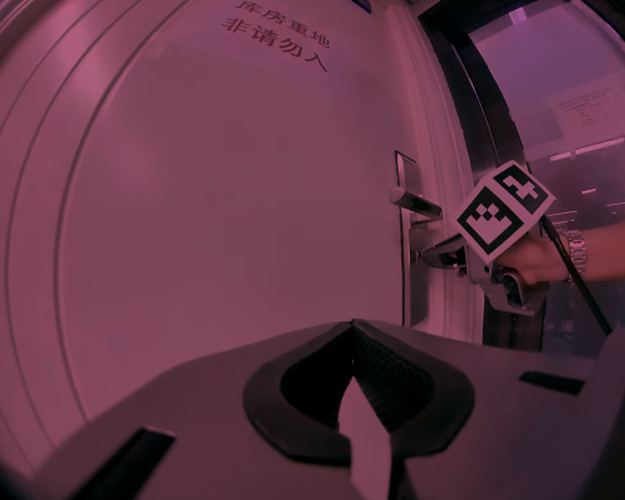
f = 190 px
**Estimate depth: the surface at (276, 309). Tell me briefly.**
Roughly 19.8 centimeters.

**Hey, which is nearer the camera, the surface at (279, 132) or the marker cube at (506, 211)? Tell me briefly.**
Should be the marker cube at (506, 211).

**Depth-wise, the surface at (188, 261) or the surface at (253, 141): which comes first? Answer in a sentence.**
The surface at (188, 261) is nearer.

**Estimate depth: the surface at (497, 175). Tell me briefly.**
Roughly 11.5 centimeters from the viewpoint.

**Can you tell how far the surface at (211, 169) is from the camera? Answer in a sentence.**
That's 17.1 centimeters.

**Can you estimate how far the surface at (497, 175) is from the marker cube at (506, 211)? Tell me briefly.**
Estimated: 3.7 centimeters.

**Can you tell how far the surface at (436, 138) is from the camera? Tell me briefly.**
32.5 centimeters or so.

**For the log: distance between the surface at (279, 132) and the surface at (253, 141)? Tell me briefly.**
Estimated: 3.6 centimeters.

